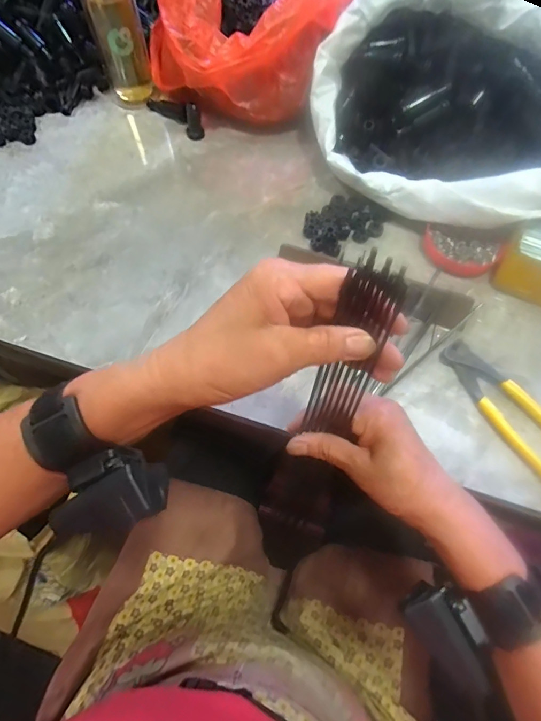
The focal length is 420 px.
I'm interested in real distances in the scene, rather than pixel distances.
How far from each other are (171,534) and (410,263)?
1.426 ft

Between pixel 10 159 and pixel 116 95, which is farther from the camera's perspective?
pixel 116 95

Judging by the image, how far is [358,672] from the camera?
0.43 meters

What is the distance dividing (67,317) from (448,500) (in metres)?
0.41

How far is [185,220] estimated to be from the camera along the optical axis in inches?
20.59

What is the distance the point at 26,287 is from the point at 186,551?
34.9 centimetres

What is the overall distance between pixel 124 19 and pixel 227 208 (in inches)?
10.76

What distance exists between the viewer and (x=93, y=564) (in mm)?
647

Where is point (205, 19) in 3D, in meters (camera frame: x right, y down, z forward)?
(-0.084, -0.445, 0.546)

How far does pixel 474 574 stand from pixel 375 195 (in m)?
0.41

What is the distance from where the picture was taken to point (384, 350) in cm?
25.6

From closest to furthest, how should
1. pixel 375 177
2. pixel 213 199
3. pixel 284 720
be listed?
pixel 284 720 → pixel 375 177 → pixel 213 199

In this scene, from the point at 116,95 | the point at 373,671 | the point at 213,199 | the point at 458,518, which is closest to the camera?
the point at 458,518

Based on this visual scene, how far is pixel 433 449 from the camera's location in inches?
15.38

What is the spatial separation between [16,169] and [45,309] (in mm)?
233

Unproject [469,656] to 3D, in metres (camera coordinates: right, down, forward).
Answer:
(0.135, 0.200, 0.280)

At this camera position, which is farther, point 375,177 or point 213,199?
point 213,199

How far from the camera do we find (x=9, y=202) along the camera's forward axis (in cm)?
53.8

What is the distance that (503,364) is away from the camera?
1.401 feet

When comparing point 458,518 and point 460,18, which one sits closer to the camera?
point 458,518

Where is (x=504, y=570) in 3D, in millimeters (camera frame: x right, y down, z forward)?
(156, 140, 274)

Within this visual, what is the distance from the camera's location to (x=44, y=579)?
608 mm

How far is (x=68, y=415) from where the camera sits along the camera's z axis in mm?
249
